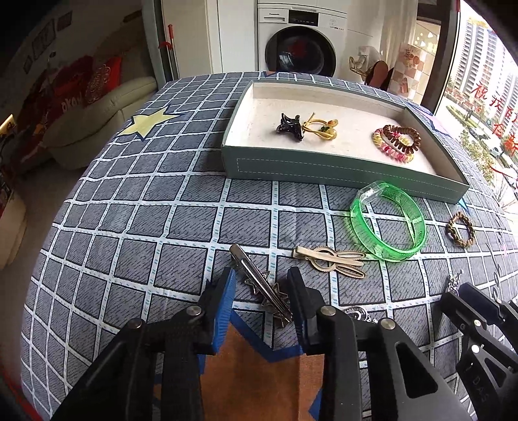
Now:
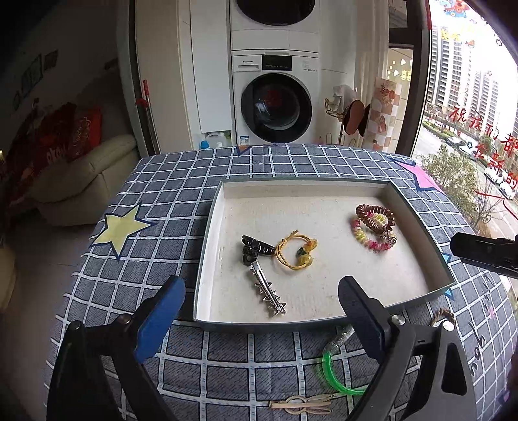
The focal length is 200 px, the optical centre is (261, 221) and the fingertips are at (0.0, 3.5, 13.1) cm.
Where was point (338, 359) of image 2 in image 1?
[366, 217]
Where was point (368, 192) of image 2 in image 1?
[387, 113]
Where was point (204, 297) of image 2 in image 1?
[233, 139]
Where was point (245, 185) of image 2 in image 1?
[274, 86]
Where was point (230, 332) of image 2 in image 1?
[254, 178]
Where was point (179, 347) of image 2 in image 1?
[196, 194]
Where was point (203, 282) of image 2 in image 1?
[232, 131]
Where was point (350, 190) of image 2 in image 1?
[370, 107]
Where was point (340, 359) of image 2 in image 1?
[368, 218]
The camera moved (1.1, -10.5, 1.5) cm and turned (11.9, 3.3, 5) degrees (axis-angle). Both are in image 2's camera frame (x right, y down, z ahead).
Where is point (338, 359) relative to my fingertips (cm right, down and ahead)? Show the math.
Match in image 1: (366, 217)
Lens distortion: too large to triangulate
Depth ≈ 14.2 cm
Right of the camera ≈ 7.1 cm
Down from the camera ≈ 12.7 cm
Offset = (right, down, depth) − fingertips = (7.1, 12.7, 14.2) − (0.0, 3.5, 13.1) = (7.1, 9.2, 1.1) cm
Between the fingers? no
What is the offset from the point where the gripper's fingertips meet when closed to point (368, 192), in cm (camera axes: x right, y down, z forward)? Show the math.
Match in image 1: (387, 113)
Lens distortion: too large to triangulate
Depth ≈ 30.5 cm
Right of the camera ≈ 18.4 cm
Down from the camera ≈ -5.0 cm
Offset = (right, down, depth) − fingertips = (18.4, -5.0, 30.5) − (0.0, 3.5, 13.1) = (18.4, -8.5, 17.4) cm
Between the fingers? no
